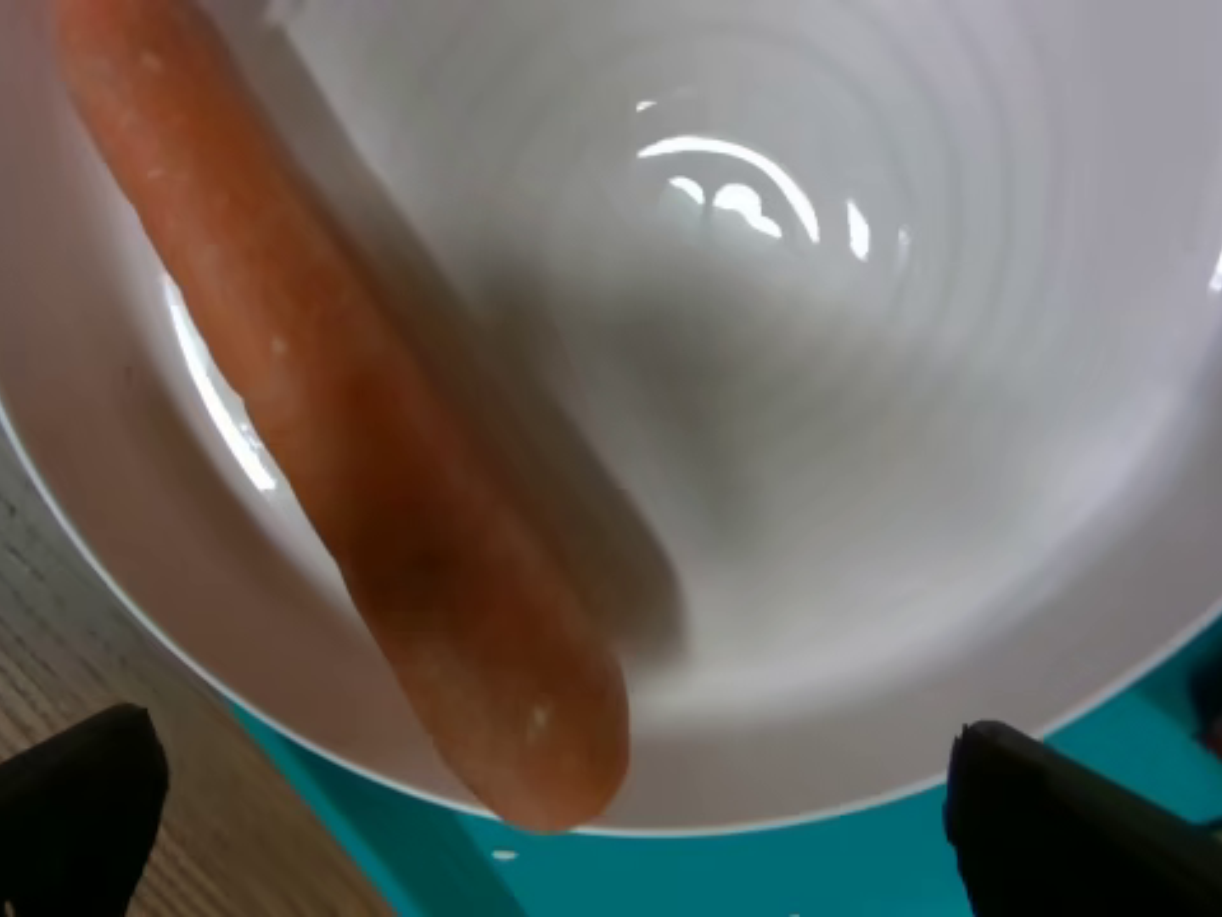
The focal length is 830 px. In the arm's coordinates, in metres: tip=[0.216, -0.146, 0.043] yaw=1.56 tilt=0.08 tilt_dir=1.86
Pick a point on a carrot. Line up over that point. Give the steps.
Carrot: pixel (462, 587)
Where the gripper would land: (539, 643)
Gap right in the image ≈ -0.011 m
Gap up in the image ≈ 0.008 m
Image right, in the arm's axes = (cos(yaw), sin(yaw)) = (cos(1.56), sin(1.56)) = (0.011, 1.000)
Image up, in the arm's axes = (-sin(yaw), cos(yaw)) = (-1.000, 0.011)
Move = gap right * image right + gap up * image up = -0.011 * (0.011, 1.000) + 0.008 * (-1.000, 0.011) = (-0.008, -0.011) m
New position = tip + move = (0.216, -0.146) + (-0.008, -0.011) = (0.208, -0.157) m
Length of the move = sqrt((-0.008)^2 + (-0.011)^2) = 0.014 m
Lined up already (within 0.02 m)? 0.014 < 0.02, so yes
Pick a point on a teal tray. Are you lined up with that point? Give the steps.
Teal tray: pixel (856, 864)
Where the gripper would land: (539, 643)
Gap right in the image ≈ 0.071 m
Gap up in the image ≈ -0.084 m
Image right, in the arm's axes = (cos(yaw), sin(yaw)) = (cos(1.56), sin(1.56)) = (0.011, 1.000)
Image up, in the arm's axes = (-sin(yaw), cos(yaw)) = (-1.000, 0.011)
Move = gap right * image right + gap up * image up = 0.071 * (0.011, 1.000) + (-0.084) * (-1.000, 0.011) = (0.085, 0.070) m
New position = tip + move = (0.216, -0.146) + (0.085, 0.070) = (0.301, -0.076) m
Length of the move = sqrt(0.085^2 + 0.070^2) = 0.110 m
Lined up (within 0.02 m)? 0.110 >= 0.02, so no
